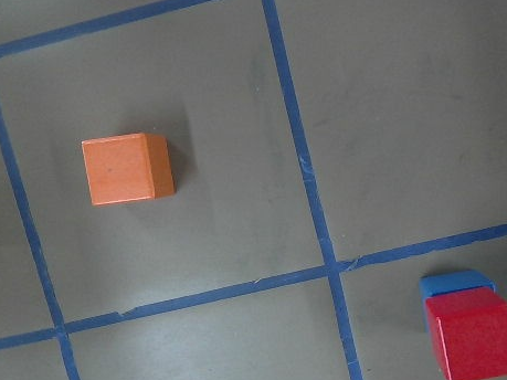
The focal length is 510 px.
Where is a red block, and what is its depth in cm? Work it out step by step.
Position in the image: (471, 324)
Endpoints: (463, 290), (481, 379)
Size in the image = √((481 − 463)² + (379 − 290)²) = 91 px
Physical size ≈ 6.4 cm
Depth = focal length × physical size ÷ size in the image = 510 × 6.4 ÷ 91 = 35.9 cm
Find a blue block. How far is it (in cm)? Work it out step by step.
Position in the image: (434, 285)
Endpoints: (421, 289), (491, 279)
Size in the image = √((491 − 421)² + (289 − 279)²) = 71 px
Physical size ≈ 5.4 cm
Depth = focal length × physical size ÷ size in the image = 510 × 5.4 ÷ 71 = 38.8 cm
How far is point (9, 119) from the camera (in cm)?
42.8
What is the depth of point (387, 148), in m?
0.419
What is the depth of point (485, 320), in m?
0.336
